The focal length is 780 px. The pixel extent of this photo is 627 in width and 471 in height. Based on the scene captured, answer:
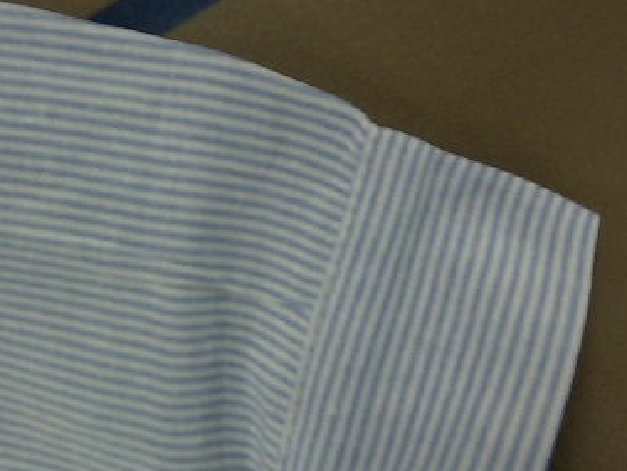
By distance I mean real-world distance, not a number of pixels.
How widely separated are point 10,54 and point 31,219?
0.032m

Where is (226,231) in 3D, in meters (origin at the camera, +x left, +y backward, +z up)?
(0.017, -0.148, 0.001)

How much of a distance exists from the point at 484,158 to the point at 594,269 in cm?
2.9

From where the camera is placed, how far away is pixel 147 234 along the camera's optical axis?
0.148m

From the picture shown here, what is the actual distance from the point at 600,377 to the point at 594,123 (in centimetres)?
4.8

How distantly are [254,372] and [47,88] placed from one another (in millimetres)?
68

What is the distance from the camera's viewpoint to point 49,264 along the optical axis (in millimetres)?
151

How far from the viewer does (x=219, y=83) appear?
0.471 feet

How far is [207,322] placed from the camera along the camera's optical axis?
0.495ft

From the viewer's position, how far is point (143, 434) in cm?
15.4

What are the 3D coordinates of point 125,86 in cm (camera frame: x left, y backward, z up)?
(3.6, -14.4, 2.8)

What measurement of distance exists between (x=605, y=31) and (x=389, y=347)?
0.224ft

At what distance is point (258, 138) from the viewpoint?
146 mm

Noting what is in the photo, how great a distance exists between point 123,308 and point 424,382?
0.059m

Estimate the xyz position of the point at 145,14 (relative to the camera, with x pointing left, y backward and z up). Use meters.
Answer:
(0.032, -0.143, 0.042)

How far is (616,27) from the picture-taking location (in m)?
0.142

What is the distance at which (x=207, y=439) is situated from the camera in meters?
0.153

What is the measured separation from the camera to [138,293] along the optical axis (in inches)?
5.93
